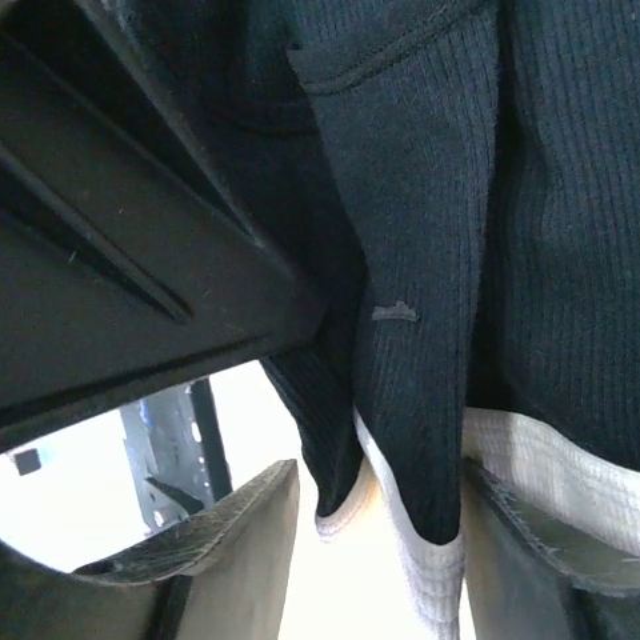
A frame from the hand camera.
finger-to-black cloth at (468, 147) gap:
3 inches
